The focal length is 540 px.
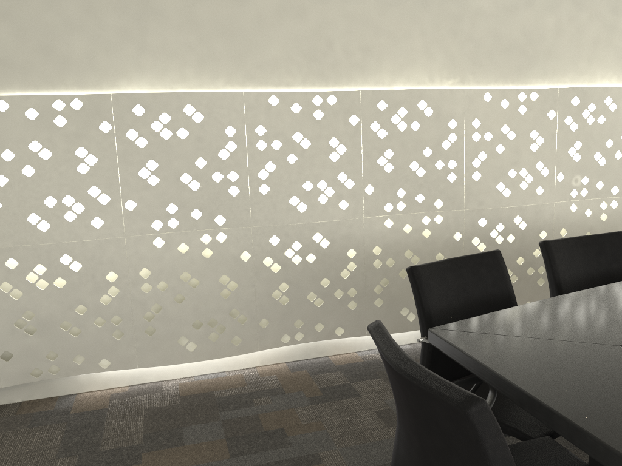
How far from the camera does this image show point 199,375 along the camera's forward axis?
2.76 meters

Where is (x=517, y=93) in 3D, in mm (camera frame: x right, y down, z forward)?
(1146, -775, 2995)

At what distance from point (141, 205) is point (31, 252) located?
52 centimetres

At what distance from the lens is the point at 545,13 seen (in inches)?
119

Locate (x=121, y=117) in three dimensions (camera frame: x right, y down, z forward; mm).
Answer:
(-858, -523, 2434)

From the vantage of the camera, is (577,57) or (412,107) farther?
(577,57)

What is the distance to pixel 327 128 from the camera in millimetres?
2714

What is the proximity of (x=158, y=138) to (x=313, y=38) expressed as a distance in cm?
91

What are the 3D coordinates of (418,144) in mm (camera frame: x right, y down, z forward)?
(571, -471, 2851)

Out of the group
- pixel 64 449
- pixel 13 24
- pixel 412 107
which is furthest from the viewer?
pixel 412 107

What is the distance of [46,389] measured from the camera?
258 cm

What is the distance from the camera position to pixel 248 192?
8.67ft

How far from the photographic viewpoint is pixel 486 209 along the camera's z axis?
9.87ft

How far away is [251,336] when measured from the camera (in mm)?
2751

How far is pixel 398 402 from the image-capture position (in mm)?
1176

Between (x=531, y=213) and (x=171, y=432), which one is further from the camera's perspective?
(x=531, y=213)

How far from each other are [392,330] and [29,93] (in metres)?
2.12

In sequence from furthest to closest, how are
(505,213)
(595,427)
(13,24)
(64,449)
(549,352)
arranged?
1. (505,213)
2. (13,24)
3. (64,449)
4. (549,352)
5. (595,427)

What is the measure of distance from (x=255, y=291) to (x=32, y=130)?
49.4 inches

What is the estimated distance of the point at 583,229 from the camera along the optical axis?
324 centimetres

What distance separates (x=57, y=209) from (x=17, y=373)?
789mm

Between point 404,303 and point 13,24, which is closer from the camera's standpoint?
point 13,24

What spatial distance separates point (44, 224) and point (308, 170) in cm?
127
